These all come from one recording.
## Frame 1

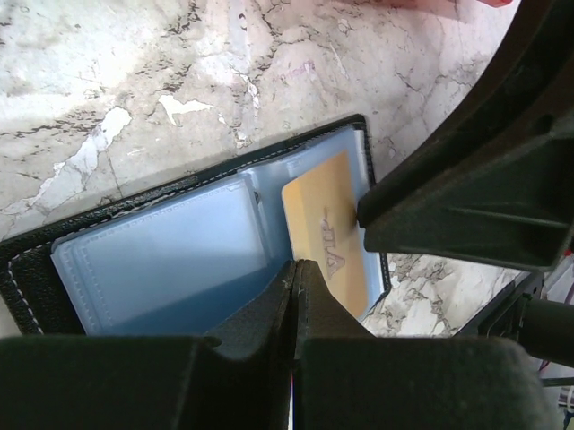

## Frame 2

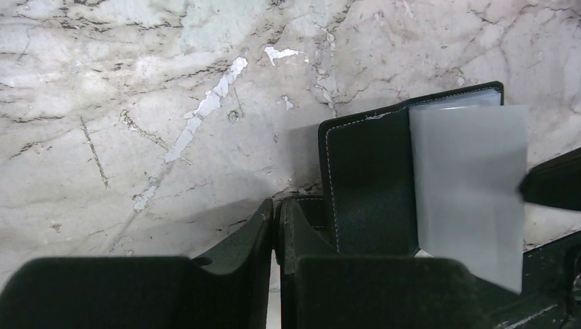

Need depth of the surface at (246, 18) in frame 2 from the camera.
It's roughly 14.6 centimeters from the lens.

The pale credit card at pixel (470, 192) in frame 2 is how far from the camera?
It's roughly 15.3 centimeters from the lens.

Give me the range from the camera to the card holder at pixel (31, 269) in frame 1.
Maybe 10.3 centimeters.

